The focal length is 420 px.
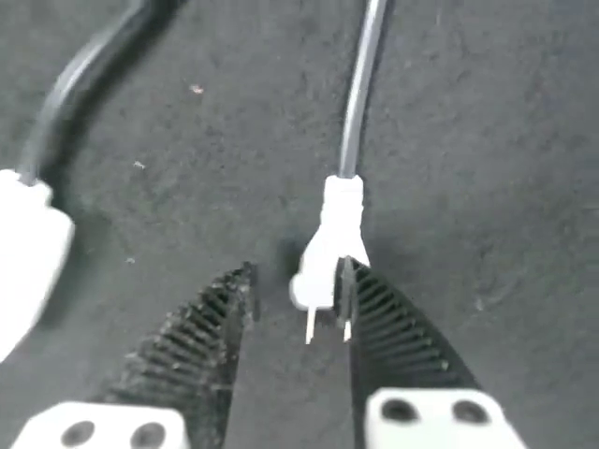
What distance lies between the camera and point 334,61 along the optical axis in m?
0.11

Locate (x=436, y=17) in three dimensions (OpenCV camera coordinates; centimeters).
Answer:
(3.5, -4.9, 10.4)

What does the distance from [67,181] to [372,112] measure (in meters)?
0.09

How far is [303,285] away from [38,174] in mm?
85

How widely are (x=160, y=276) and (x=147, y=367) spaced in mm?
51

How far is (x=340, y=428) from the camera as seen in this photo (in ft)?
0.55

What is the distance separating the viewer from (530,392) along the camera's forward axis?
0.16m

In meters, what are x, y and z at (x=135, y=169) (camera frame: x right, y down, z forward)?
(-0.045, -0.014, 0.122)

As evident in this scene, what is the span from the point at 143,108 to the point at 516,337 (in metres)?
0.14

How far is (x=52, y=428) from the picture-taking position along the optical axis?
0.238 ft

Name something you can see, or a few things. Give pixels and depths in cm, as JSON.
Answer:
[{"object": "plug", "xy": [336, 234], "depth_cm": 12.8}]

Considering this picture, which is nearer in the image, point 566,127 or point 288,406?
point 566,127

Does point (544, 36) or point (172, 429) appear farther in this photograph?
point (544, 36)

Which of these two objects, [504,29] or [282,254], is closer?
[504,29]

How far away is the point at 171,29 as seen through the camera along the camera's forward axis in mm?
106

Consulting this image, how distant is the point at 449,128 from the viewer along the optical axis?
0.380ft

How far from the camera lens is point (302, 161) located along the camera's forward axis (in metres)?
0.12

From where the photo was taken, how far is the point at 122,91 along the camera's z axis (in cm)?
11.2
